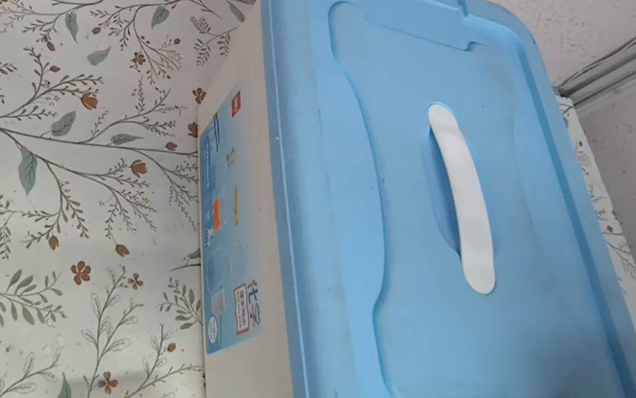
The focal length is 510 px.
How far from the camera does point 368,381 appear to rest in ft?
0.895

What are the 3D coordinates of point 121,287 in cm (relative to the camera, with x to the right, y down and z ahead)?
(-15.5, 6.7, 38.5)

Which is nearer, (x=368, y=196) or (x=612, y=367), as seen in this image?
(x=368, y=196)

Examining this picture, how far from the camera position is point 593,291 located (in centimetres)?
40.3

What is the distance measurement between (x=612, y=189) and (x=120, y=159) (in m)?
0.753

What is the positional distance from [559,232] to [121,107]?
0.345m

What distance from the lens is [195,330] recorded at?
0.412 meters

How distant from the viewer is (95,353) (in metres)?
0.356

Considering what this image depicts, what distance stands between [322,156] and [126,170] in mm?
203

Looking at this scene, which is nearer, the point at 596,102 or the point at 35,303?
the point at 35,303

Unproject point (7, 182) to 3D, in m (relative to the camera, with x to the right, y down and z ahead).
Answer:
(-0.243, -0.011, 0.354)

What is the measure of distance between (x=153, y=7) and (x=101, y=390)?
1.179 feet

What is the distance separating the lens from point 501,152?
0.410 metres

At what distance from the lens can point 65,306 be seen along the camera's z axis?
0.353 meters

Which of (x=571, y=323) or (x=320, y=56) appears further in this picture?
(x=571, y=323)

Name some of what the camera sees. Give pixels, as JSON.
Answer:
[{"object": "large white tub", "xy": [251, 377]}]

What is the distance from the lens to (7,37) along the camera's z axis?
0.396 meters

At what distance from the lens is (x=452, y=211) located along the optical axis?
35.7cm
